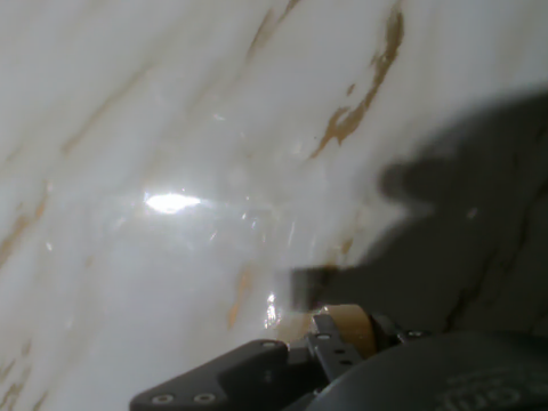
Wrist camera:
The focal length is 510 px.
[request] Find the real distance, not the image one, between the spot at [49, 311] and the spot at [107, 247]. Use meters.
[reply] Around 0.058m.
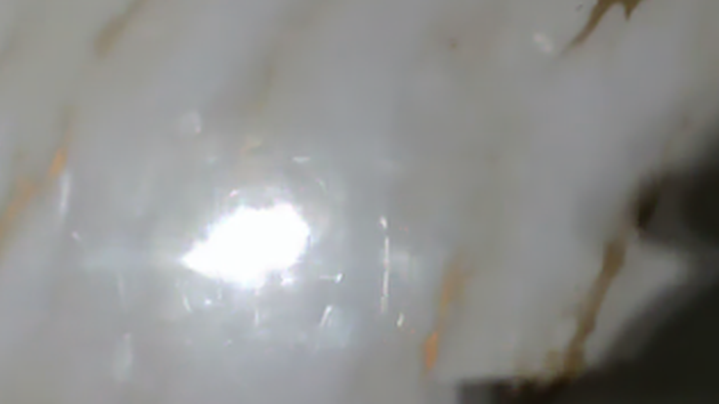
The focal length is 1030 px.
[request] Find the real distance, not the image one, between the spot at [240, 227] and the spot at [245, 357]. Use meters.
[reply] Around 0.046m.
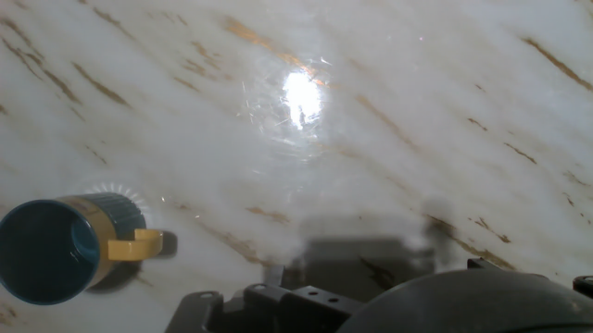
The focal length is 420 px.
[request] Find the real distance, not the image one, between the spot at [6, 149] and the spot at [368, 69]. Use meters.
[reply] Around 0.376m.
